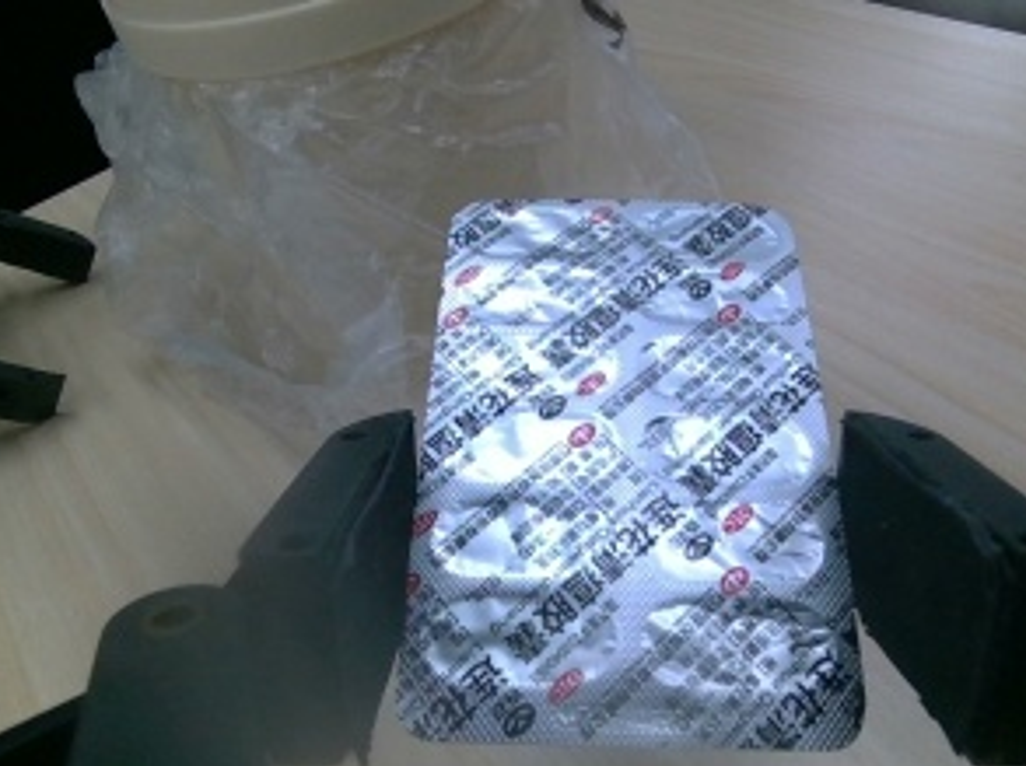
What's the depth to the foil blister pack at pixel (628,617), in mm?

around 83 millimetres

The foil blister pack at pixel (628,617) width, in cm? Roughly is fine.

around 5 centimetres

